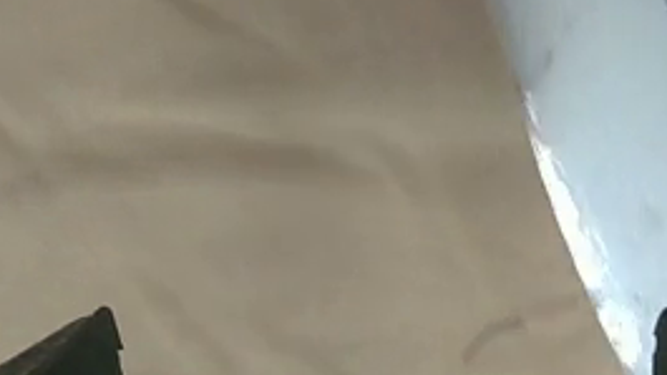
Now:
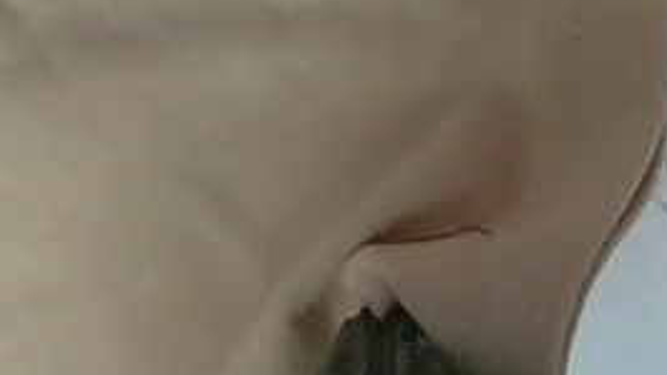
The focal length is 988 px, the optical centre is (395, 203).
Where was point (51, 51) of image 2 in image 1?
[42, 174]
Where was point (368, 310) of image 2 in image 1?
moved
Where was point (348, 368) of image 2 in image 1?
on the gripper
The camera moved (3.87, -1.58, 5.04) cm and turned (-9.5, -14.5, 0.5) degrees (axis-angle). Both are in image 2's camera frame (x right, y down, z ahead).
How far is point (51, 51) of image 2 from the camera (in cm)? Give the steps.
In image 1: (42, 174)
Lens distortion: small
Corrected for the turn = (42, 174) rotated by (9.5, 14.5, -0.5) degrees = (302, 15)
Shift in x = 302 - 51 = 251 px
Pixels from centre = 302 - 395 = -93 px
Depth = (focal length * move right - pixels from centre * move ahead) / shift = (988 * 3.87 - (-93) * 5.04) / 251 = (3823.56 - (-468.72)) / 251 = 4292.28 / 251 = 17.1 cm
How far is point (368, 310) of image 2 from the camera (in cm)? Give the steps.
In image 1: it moved, so can't triangulate
Depth by eye ≈ 15.2 cm
